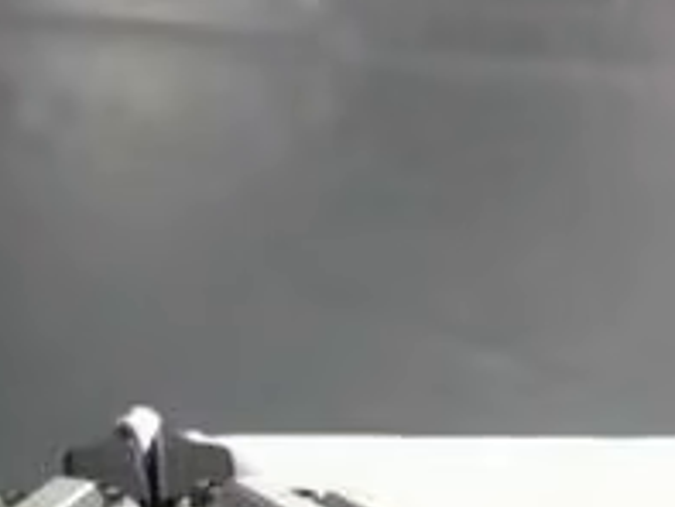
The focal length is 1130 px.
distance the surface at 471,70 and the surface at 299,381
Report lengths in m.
0.165
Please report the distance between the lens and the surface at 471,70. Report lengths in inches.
15.4
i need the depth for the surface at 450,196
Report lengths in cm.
33.3
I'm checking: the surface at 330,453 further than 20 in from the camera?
Nope.
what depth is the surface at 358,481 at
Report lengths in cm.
25.5
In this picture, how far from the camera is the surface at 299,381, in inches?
10.3
